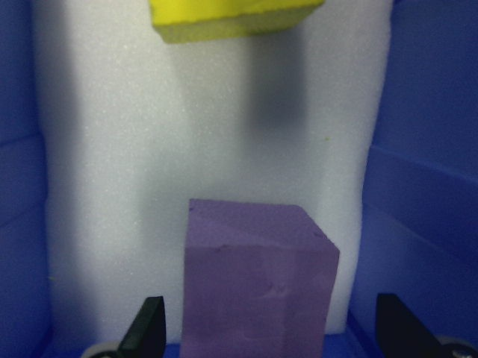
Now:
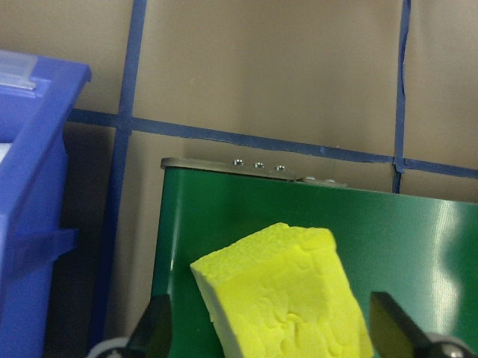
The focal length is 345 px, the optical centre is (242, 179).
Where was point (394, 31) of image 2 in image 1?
out of view
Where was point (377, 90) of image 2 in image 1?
out of view
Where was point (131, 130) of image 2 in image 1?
out of view
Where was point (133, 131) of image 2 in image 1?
out of view
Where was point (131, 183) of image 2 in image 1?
out of view
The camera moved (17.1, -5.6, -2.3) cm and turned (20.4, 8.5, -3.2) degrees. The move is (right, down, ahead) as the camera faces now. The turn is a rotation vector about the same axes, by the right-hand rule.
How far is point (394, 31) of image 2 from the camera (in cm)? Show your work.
Same point in image 1: out of view, so can't triangulate
Depth ≈ 32.8 cm
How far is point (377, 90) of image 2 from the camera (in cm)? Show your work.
Same point in image 1: out of view, so can't triangulate
Depth ≈ 31.9 cm
